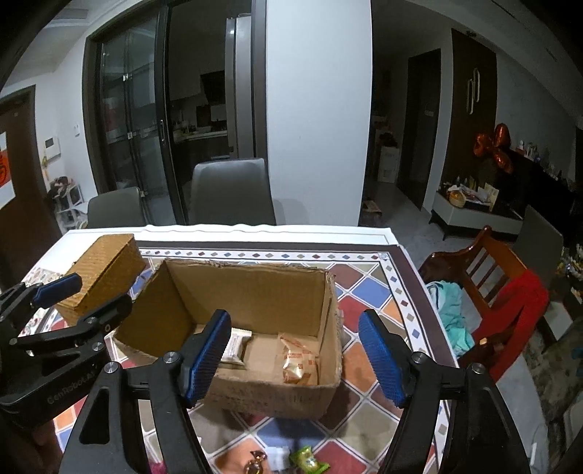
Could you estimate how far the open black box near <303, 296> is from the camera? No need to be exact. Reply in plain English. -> I don't see the open black box anywhere in the frame.
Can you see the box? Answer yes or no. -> Yes.
